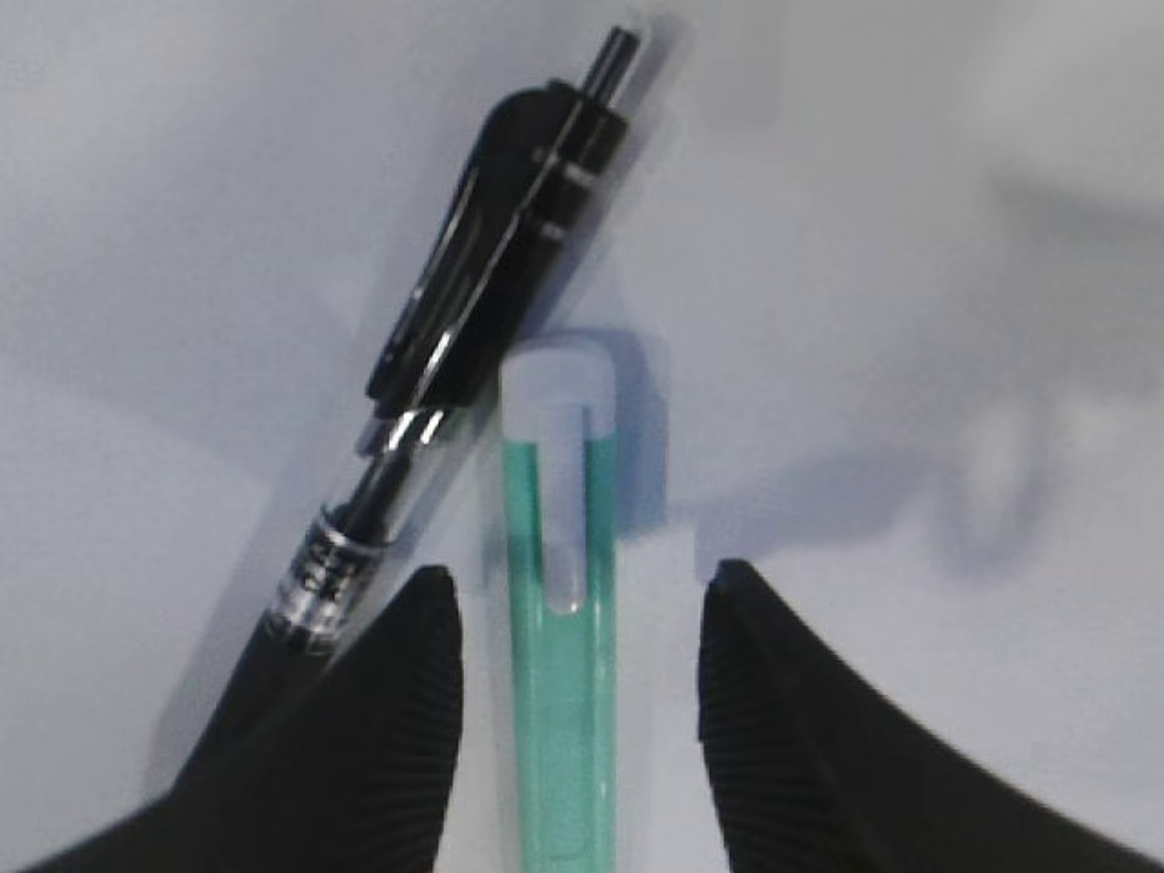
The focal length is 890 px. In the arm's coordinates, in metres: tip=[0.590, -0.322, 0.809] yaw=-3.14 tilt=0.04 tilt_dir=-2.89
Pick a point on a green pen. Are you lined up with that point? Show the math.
Green pen: pixel (561, 602)
Spot straight below the gripper: (576, 584)
Offset right in the picture ≈ -0.002 m
Offset up in the picture ≈ -0.003 m
Picture right, in the arm's axes = (cos(yaw), sin(yaw)) = (cos(-3.14), sin(-3.14)) = (-1.000, -0.002)
Picture up, in the arm's axes = (-sin(yaw), cos(yaw)) = (0.002, -1.000)
Move = offset right × picture right + offset up × picture up = -0.002 × (-1.000, -0.002) + (-0.003) × (0.002, -1.000) = (0.002, 0.003) m
New position = tip + move = (0.590, -0.322) + (0.002, 0.003) = (0.592, -0.319) m
Distance to move = √(0.002² + 0.003²) = 0.004 m
Lined up (within 0.02 m)? 0.004 < 0.02, so yes
